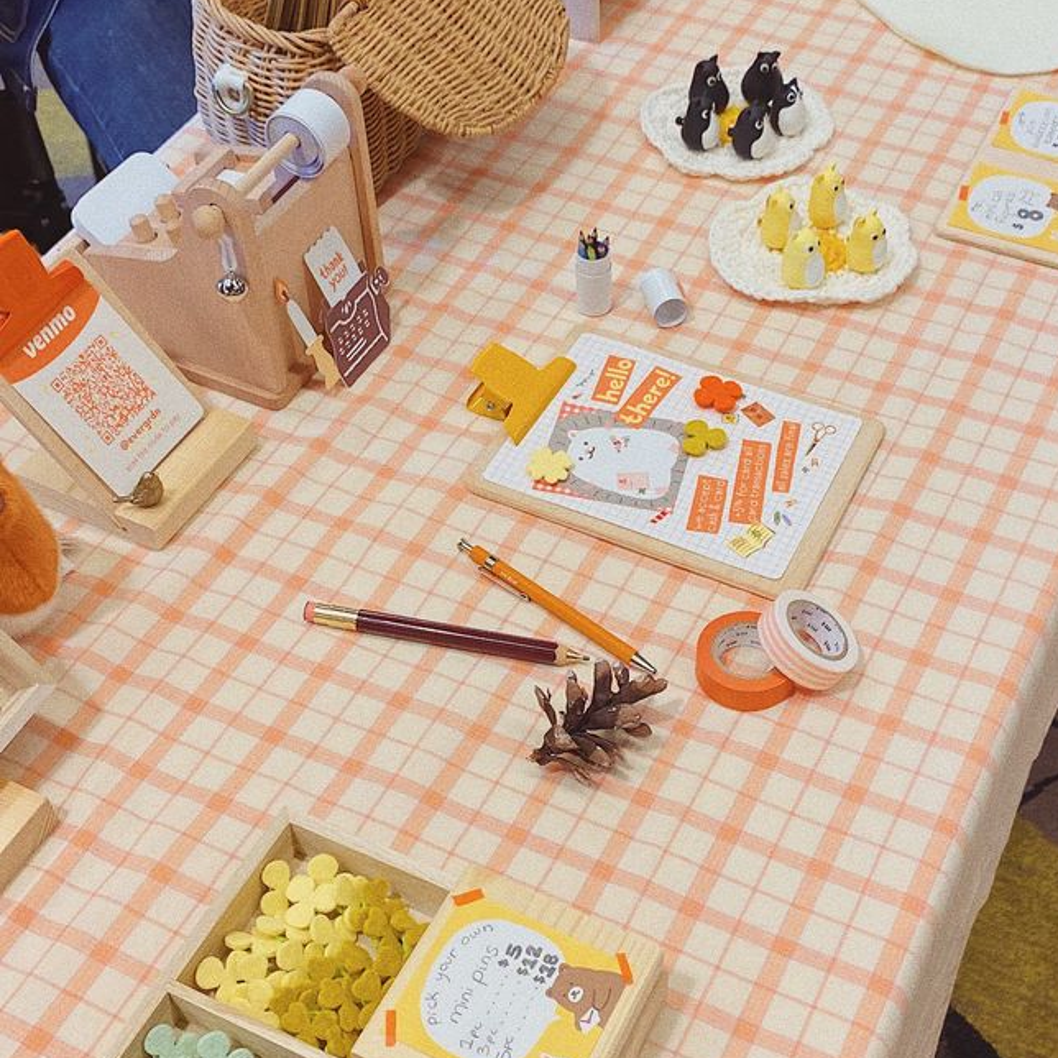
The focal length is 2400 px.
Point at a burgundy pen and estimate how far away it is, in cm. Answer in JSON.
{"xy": [444, 636], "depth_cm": 130.8}
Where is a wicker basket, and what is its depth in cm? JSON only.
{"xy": [386, 35], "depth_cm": 146.9}
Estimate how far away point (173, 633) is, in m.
1.32
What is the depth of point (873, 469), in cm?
138.7
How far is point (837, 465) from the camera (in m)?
1.38
